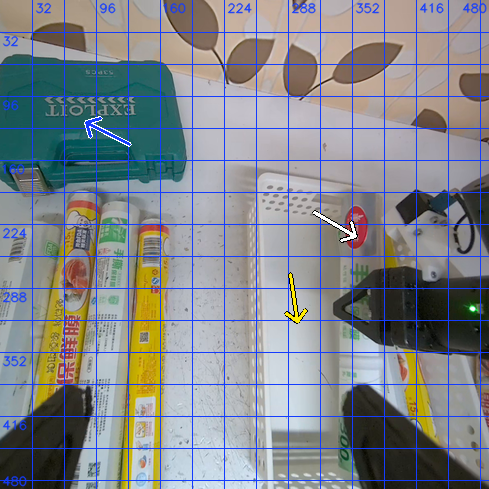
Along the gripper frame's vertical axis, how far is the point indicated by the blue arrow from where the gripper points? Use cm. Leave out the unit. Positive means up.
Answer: +5.8
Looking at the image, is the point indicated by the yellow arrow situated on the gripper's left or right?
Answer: right
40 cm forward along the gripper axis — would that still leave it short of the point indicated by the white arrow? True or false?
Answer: False.
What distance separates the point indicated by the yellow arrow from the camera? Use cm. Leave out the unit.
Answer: 38.4
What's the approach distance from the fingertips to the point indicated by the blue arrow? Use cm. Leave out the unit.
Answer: 33.8
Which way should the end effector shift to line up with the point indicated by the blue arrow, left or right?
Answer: left
